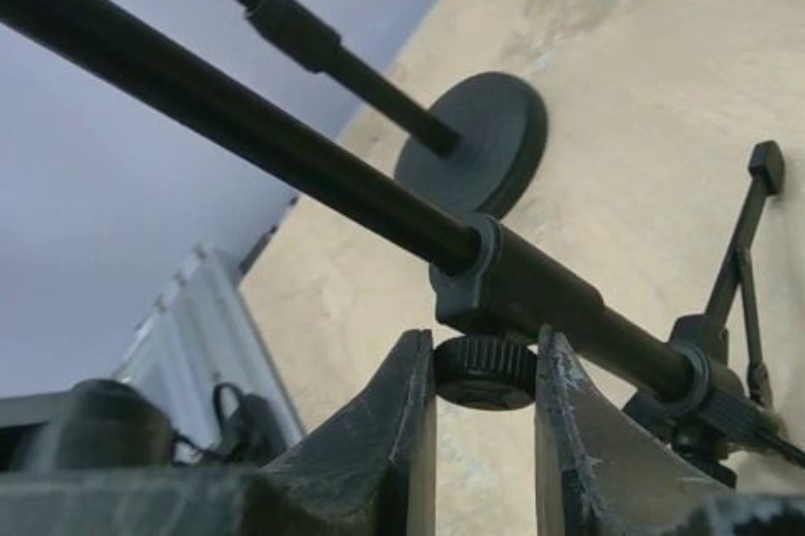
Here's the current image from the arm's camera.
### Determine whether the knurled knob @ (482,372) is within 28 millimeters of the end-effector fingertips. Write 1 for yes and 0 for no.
1

